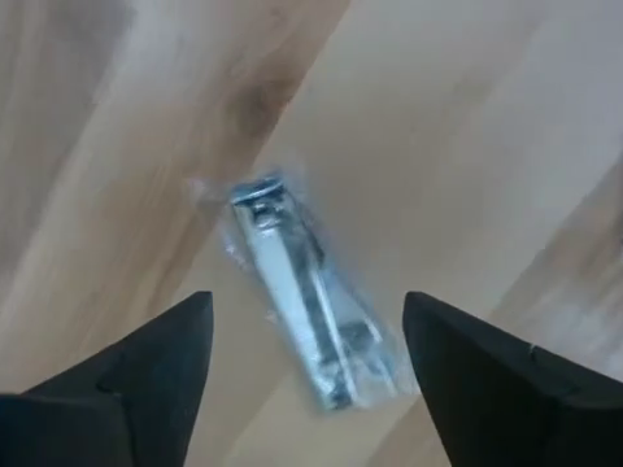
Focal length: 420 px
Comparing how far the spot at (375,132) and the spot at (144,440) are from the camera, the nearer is the spot at (144,440).
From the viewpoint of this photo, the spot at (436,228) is 12.6 cm away.
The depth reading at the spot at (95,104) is 10.6 cm.
